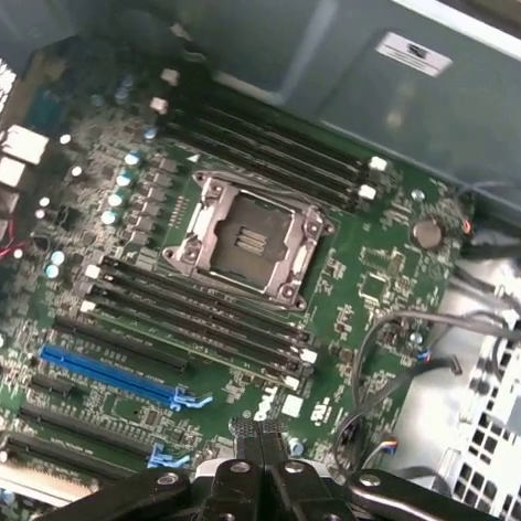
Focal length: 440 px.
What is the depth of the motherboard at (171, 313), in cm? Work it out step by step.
Actual span ≈ 24.5 cm
Edge pixels: (3, 263), (351, 368)
Span in the image = sqrt((351 - 3)^2 + (368 - 263)^2) = 363 px
Distance from the camera = focal length * actual span / span in the image = 440 * 24.5 / 363 = 29.7 cm
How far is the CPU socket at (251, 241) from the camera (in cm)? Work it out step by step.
Actual span ≈ 8.5 cm
Edge pixels: (191, 219), (309, 262)
Span in the image = sqrt((309 - 191)^2 + (262 - 219)^2) = 126 px
Distance from the camera = focal length * actual span / span in the image = 440 * 8.5 / 126 = 29.7 cm
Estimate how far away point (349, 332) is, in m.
0.304
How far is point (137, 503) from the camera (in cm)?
8.2
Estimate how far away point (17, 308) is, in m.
0.284
